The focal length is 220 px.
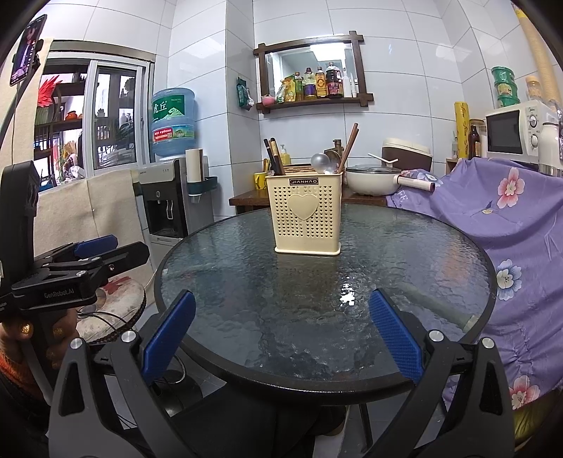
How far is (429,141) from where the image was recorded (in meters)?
1.07

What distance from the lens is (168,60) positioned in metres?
1.05

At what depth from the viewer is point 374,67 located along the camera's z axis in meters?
1.03

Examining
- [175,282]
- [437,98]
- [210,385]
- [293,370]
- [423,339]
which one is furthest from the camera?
[437,98]

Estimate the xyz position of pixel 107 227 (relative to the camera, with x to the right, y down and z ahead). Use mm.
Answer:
(-932, -8, 887)

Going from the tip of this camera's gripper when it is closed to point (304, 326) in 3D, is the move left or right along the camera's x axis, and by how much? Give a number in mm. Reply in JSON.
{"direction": "right", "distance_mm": 27}

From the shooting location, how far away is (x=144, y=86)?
964 millimetres

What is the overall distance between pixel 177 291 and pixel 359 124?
4.431ft

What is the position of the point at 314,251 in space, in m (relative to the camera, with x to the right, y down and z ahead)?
(0.066, 0.046, 0.429)

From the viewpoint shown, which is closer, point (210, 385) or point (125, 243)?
point (210, 385)

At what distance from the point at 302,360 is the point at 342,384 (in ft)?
0.18

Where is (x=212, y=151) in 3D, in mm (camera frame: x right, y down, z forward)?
(-401, -448, 1162)

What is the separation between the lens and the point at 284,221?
42.9 centimetres

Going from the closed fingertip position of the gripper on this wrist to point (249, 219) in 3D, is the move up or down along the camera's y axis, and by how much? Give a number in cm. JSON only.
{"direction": "up", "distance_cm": 6.8}

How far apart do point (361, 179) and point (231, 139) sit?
0.73m

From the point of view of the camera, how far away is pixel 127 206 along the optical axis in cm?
101.2

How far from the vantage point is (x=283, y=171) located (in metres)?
0.45

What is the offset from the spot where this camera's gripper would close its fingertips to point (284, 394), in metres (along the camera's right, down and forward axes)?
(0.002, 0.116, 0.028)

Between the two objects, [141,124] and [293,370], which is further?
[141,124]

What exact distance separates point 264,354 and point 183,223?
1.00 metres

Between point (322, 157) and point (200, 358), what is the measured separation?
38.6 centimetres

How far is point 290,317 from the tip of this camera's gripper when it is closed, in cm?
15.5

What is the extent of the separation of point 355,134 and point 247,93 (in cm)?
102.8

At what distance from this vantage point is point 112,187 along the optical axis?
90.5 centimetres

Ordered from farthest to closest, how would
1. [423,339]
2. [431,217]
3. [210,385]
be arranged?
1. [210,385]
2. [431,217]
3. [423,339]

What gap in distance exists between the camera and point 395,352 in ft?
0.25

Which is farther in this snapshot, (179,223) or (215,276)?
(179,223)
